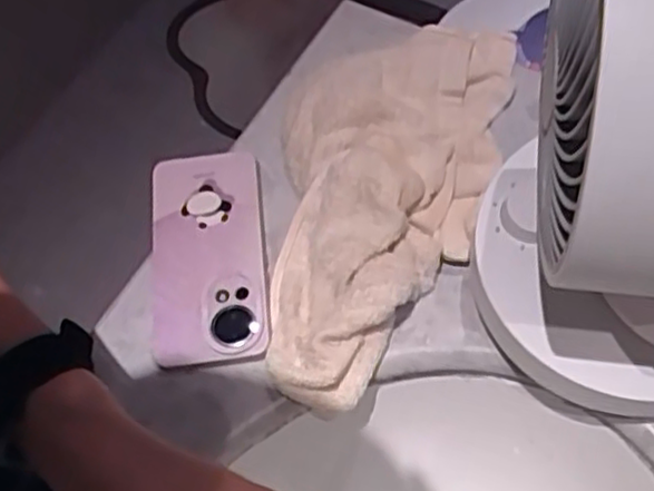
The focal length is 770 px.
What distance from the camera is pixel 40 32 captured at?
184.8 centimetres

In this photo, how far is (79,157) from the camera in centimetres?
189.9

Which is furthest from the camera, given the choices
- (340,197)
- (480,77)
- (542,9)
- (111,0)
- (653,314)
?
(111,0)

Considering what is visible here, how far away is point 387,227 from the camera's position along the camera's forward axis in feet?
1.629

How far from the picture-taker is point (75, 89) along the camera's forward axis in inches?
73.66

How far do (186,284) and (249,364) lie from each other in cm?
7.1

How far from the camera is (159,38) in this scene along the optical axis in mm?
1737

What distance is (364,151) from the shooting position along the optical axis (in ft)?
1.702

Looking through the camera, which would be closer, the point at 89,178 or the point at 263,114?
the point at 263,114

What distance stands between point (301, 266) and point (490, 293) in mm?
136

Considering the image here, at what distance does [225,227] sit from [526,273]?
0.212 metres

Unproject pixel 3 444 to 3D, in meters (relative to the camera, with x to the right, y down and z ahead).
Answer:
(-0.142, 0.088, 0.347)

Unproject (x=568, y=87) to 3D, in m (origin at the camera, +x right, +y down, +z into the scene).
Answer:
(0.099, -0.065, 0.314)

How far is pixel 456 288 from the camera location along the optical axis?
52.7cm

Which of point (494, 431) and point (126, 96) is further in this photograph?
point (126, 96)

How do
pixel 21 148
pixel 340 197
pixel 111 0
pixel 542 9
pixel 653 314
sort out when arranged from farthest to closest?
1. pixel 21 148
2. pixel 111 0
3. pixel 542 9
4. pixel 340 197
5. pixel 653 314

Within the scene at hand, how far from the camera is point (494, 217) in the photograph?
49.2 cm

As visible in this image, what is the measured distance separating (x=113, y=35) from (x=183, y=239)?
137.5 centimetres

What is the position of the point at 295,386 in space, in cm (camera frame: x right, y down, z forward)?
(-1.9, 8.9, 48.1)

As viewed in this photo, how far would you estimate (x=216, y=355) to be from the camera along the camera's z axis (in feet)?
1.650

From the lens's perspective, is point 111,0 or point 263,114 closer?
point 263,114

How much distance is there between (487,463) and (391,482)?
0.236 feet

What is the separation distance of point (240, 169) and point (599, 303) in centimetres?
27.1
